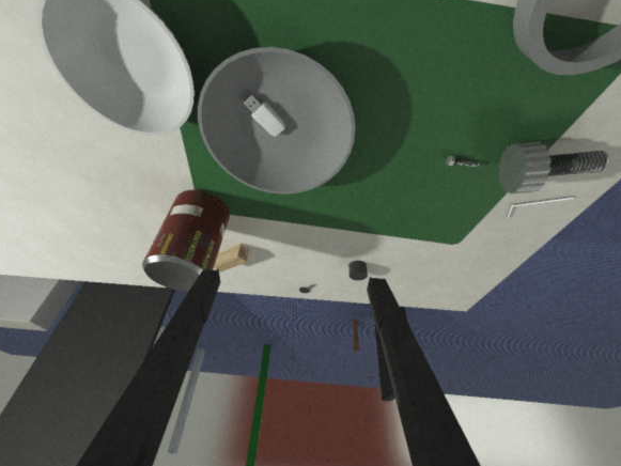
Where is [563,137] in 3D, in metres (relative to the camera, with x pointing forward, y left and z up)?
(0.278, -0.241, 0.091)

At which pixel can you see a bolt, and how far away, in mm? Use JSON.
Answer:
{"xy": [461, 161], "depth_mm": 295}

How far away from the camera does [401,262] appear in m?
0.454

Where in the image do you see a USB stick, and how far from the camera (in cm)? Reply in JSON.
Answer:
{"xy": [264, 115], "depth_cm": 25.9}

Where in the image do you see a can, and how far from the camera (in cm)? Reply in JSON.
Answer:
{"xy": [187, 239], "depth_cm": 29.9}

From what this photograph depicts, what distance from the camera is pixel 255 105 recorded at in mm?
253

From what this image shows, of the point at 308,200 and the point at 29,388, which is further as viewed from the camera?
the point at 29,388

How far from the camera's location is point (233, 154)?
0.290 metres

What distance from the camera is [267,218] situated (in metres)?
0.388

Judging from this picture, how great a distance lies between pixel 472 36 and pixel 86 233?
558 millimetres

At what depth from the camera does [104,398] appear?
114.3 centimetres

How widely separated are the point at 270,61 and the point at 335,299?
0.450 m

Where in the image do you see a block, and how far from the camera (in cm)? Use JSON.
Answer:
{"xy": [232, 258], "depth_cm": 42.6}

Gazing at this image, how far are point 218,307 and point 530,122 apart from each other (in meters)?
2.328

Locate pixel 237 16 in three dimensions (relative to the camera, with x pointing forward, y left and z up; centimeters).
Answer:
(21.1, 5.6, 16.5)

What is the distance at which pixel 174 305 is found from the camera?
7.476ft

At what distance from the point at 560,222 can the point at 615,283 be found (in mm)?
1954

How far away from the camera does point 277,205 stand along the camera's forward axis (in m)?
0.367

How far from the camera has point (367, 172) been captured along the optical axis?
31.9cm

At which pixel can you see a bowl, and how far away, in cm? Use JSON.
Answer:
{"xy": [299, 108], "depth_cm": 26.1}

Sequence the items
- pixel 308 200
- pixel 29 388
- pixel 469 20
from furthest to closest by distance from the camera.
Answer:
pixel 29 388 → pixel 308 200 → pixel 469 20

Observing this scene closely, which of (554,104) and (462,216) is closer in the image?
(554,104)
